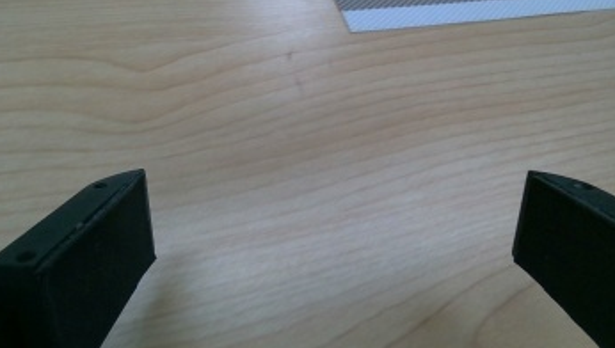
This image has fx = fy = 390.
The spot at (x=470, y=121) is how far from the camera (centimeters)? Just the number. 14.9
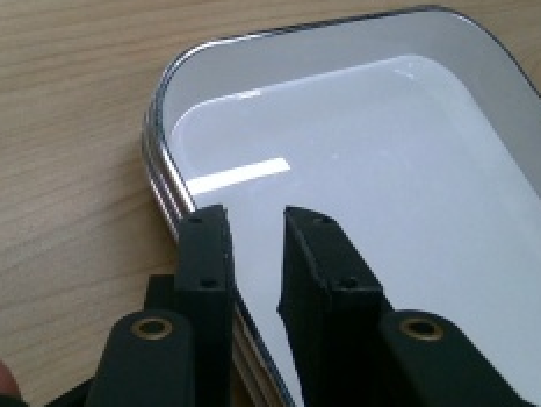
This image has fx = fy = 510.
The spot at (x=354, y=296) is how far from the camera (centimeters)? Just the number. 7.1
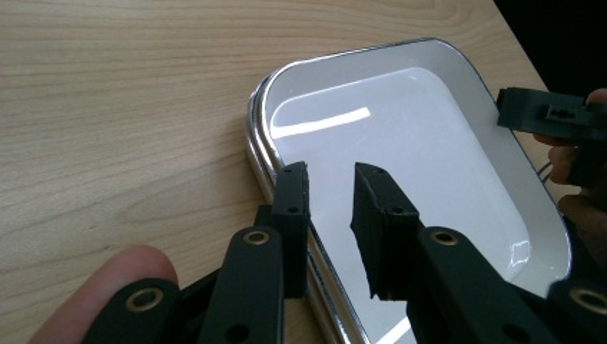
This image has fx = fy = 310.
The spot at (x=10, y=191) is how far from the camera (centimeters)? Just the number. 9.4
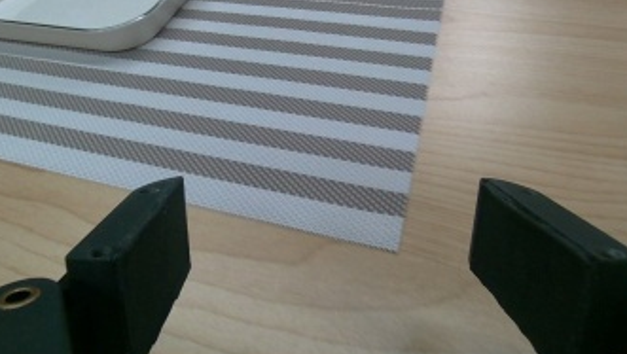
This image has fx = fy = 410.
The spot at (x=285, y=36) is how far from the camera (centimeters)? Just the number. 23.7
